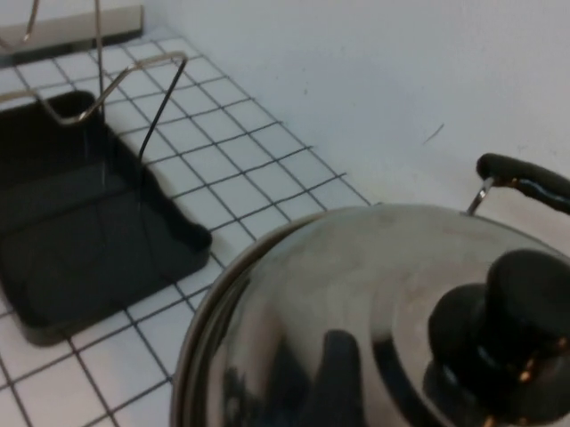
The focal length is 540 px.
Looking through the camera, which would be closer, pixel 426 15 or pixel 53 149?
pixel 426 15

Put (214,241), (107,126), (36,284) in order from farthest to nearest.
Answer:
(107,126)
(214,241)
(36,284)

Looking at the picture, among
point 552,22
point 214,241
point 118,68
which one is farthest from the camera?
point 118,68

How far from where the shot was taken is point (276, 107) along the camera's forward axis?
1.918 feet

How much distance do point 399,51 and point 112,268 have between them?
27.9cm

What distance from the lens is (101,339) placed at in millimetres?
367

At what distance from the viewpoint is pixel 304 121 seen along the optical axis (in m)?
0.559

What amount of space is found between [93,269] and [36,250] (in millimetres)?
48

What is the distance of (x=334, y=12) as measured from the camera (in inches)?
18.67

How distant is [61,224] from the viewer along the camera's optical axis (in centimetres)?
43.7

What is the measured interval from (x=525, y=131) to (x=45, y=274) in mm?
354

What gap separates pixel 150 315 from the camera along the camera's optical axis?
0.388m

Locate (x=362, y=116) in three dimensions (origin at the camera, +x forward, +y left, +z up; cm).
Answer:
(49.9, -7.3, 10.0)

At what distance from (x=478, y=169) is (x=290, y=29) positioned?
246mm

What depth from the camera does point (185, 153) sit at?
0.531 metres

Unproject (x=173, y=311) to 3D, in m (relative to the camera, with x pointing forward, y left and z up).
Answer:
(0.394, 0.080, -0.063)

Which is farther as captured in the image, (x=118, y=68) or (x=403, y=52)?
(x=118, y=68)

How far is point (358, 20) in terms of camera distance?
453 millimetres

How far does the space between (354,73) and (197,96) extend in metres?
0.194

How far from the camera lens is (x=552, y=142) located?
363mm

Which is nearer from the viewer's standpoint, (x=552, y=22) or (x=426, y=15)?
(x=552, y=22)

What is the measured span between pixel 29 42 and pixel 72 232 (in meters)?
0.309

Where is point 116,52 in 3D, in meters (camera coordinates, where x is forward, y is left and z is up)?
(0.619, 0.190, 0.197)
